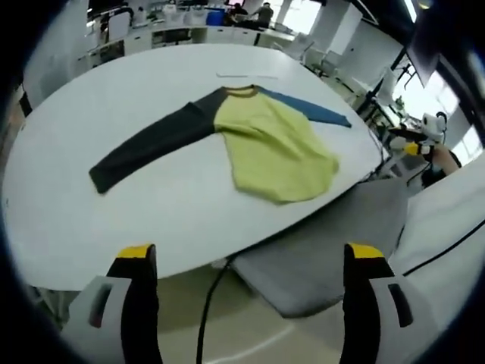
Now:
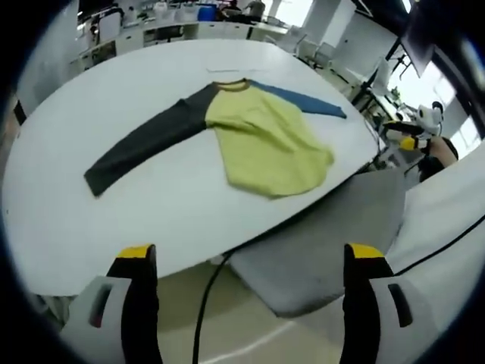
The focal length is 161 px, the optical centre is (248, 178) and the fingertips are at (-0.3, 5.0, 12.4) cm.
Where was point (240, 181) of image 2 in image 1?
[247, 186]
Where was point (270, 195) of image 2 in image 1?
[276, 200]
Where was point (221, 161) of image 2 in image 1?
[229, 165]
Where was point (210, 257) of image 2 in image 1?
[212, 260]
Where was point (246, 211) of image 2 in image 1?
[252, 216]
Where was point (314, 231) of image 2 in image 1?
[319, 237]
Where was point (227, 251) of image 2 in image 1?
[230, 255]
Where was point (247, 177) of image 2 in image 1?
[254, 182]
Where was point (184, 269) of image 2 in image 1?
[186, 271]
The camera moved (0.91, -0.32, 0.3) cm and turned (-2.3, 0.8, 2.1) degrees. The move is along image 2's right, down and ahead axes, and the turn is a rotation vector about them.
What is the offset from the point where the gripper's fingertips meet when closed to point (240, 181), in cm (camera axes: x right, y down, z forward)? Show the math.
Match in image 1: (247, 186)
Lens distortion: small
Without the rotation = (247, 186) rotated by (2.3, -0.8, -2.1) degrees = (245, 180)
Disparity in x = 245 - 240 = 5 px, too small to triangulate
Depth ≈ 30.7 cm
Right of the camera = (x - centre x) * depth / focal length = (240 - 248) * 30.7 / 161 = -1.5 cm
Down from the camera = (y - centre y) * depth / focal length = (181 - 178) * 30.7 / 161 = 0.6 cm
Offset = (right, down, depth) - fingertips = (-1.5, 0.6, 30.7) - (-0.3, 5.0, 12.4) = (-1.2, -4.4, 18.3) cm
Between the fingers? no
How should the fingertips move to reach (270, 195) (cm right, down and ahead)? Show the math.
Match in image 1: (276, 200)
Lens distortion: small
Without the rotation = (276, 200) rotated by (2.3, -0.8, -2.1) degrees = (274, 192)
Disparity in x = 274 - 270 = 4 px, too small to triangulate
Depth ≈ 31.5 cm
Right of the camera = (x - centre x) * depth / focal length = (270 - 248) * 31.5 / 161 = 4.3 cm
Down from the camera = (y - centre y) * depth / focal length = (195 - 178) * 31.5 / 161 = 3.3 cm
Offset = (right, down, depth) - fingertips = (4.3, 3.3, 31.5) - (-0.3, 5.0, 12.4) = (4.6, -1.7, 19.1) cm
Between the fingers? no
